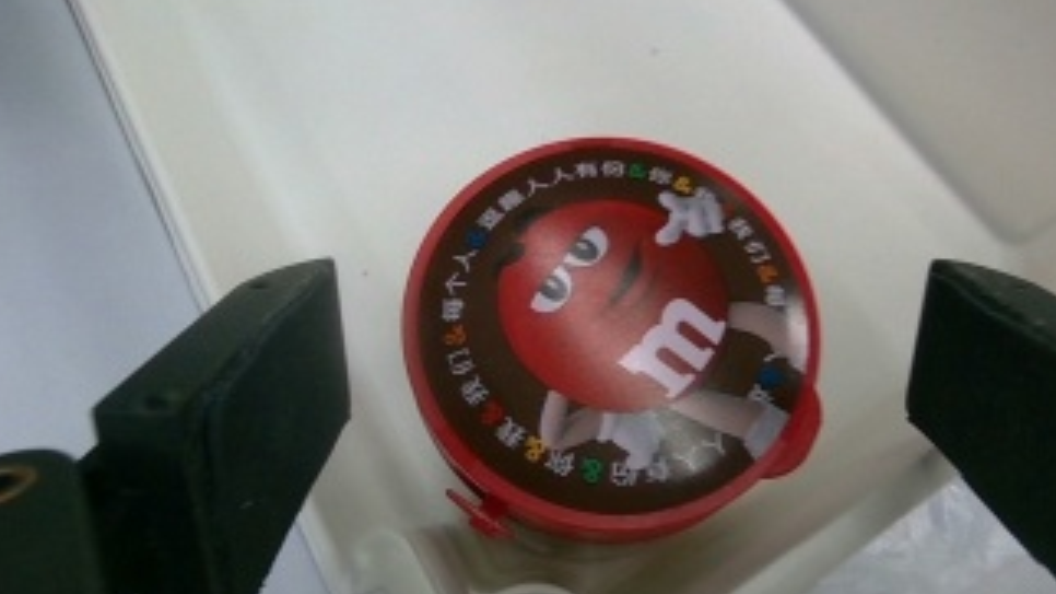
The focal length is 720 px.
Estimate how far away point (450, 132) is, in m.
0.210
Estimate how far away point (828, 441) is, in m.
0.175
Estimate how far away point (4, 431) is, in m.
0.171
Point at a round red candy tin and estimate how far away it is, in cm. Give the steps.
Pixel: (611, 329)
Endpoints: (547, 145), (676, 531)
Span in pixels = √((676 - 547)² + (531 - 145)²) = 407 px
Real span ≈ 6.4 cm
Depth = focal length · real span / span in pixels = 720 · 6.4 / 407 = 11.3 cm
